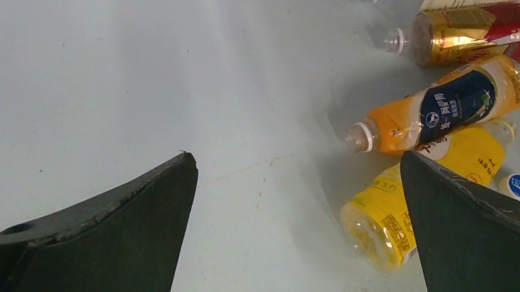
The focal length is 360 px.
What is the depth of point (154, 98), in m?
0.404
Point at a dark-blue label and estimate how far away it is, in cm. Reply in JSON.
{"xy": [458, 102], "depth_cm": 36.0}
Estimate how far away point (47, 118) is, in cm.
38.4
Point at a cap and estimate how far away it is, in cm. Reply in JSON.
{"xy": [517, 187], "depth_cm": 36.2}
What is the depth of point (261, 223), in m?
0.343
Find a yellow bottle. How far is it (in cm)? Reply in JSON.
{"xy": [480, 92], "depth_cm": 36.9}
